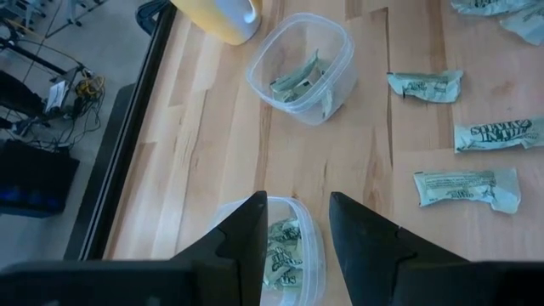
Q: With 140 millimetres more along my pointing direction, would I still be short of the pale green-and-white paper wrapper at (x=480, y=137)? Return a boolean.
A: False
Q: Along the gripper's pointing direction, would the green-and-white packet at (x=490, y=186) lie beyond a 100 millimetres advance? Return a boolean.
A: False
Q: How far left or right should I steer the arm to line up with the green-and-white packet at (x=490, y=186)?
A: The lateral move that lines the hand up with the green-and-white packet at (x=490, y=186) is 128 millimetres right.
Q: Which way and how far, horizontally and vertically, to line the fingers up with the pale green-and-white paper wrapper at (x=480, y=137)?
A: Before approaching the pale green-and-white paper wrapper at (x=480, y=137), the arm must first move 128 millimetres right and 4 millimetres up.
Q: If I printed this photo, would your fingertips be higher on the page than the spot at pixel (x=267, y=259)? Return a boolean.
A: True.
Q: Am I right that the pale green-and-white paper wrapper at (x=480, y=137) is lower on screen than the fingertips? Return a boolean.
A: False.
